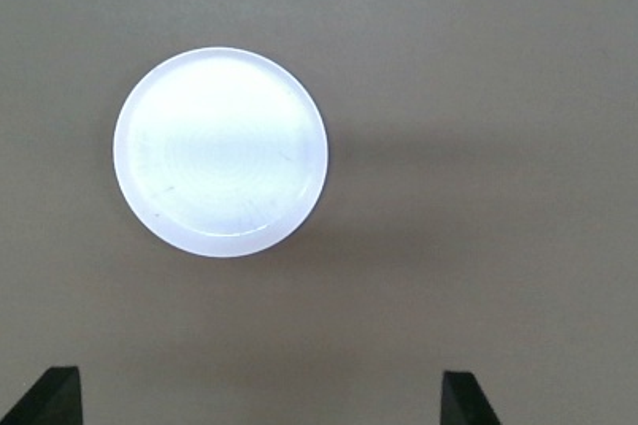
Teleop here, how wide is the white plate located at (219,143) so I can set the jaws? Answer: 18.4 centimetres.
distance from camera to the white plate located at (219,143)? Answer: 54.0 centimetres.
